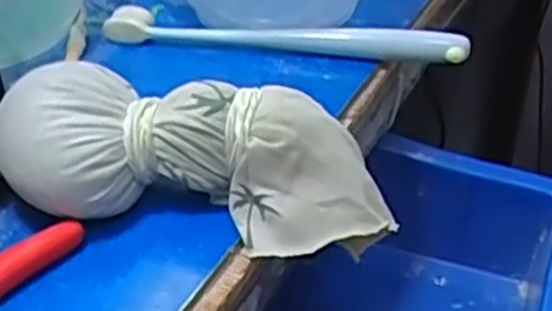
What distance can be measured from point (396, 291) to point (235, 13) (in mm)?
187

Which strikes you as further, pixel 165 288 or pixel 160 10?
pixel 160 10

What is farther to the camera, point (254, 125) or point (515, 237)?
point (515, 237)

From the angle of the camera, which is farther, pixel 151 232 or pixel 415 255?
pixel 415 255

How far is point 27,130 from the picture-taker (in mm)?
280

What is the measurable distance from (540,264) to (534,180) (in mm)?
57

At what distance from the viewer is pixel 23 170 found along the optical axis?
0.283m

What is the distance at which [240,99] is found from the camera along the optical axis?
0.952 ft

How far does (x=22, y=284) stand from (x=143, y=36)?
0.546ft

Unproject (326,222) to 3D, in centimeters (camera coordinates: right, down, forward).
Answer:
(1.9, 2.5, 29.8)

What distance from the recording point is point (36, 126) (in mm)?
279

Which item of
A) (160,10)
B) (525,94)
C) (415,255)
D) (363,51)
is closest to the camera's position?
(363,51)

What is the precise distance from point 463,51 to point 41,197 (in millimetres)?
206

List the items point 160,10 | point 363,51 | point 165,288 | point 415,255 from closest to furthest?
point 165,288
point 363,51
point 160,10
point 415,255

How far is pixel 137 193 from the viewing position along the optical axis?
0.304 m

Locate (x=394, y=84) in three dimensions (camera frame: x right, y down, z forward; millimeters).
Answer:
(62, -38, 418)

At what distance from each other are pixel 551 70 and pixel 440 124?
0.187 m

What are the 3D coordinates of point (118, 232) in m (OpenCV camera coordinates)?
(-0.060, 0.029, 0.300)

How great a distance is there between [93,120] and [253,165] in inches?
2.37

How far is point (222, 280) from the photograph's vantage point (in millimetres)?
285

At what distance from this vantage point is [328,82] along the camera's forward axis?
389mm

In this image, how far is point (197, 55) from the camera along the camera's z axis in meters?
0.402

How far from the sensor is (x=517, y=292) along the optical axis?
1.510ft
